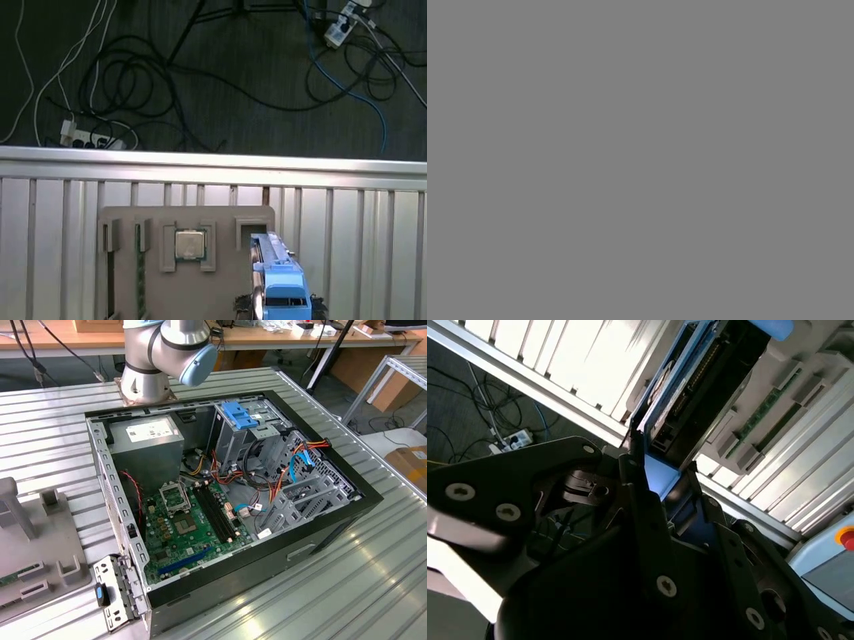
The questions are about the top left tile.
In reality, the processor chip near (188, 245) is 0.035 metres wide.
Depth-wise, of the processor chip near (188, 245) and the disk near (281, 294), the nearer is the disk.
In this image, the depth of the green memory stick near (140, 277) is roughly 0.355 metres.
